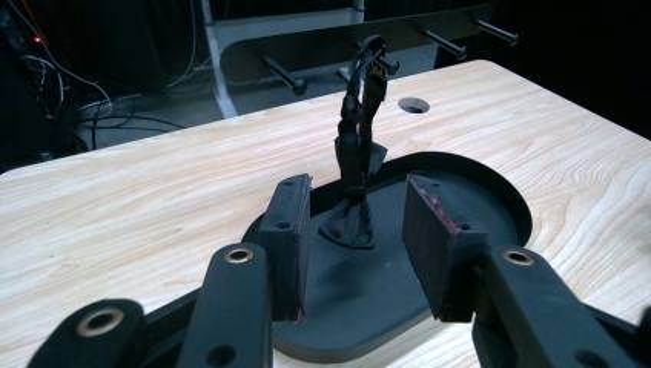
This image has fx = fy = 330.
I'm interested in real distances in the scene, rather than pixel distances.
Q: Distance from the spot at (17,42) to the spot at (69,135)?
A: Best guess: 40.5 cm.
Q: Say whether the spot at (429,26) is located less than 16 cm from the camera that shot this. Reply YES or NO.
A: NO
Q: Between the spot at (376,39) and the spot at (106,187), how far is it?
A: Roughly 33.8 cm in a straight line.
